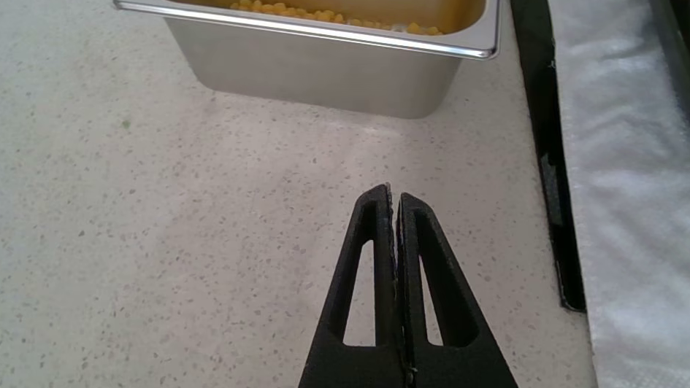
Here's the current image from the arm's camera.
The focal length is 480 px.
Query: Estimate depth: the surface at (87, 365).
Result: Estimated at 256 mm.
Query: In three-dimensional space, how far apart are the surface at (119, 320) and the surface at (615, 107)?
Result: My estimate is 374 mm.
Query: Tell me the distance between the surface at (87, 365) and the surface at (240, 20).
Result: 225 mm
Query: Can you tell how far the surface at (240, 20) is from the camera?
Result: 306 mm.
Query: Given the surface at (633, 22) and the surface at (40, 378), return the one farther from the camera.
Result: the surface at (633, 22)
Query: What's the z-distance of the surface at (428, 135) from the camera?
Result: The surface at (428, 135) sits about 355 mm away.
Query: Which sits closer to the camera, the surface at (615, 107) or the surface at (119, 320), in this frame?
Result: Looks like the surface at (119, 320).
Query: I'd like to know the distance between the surface at (428, 135) and the surface at (40, 378).
Result: They're about 291 mm apart.
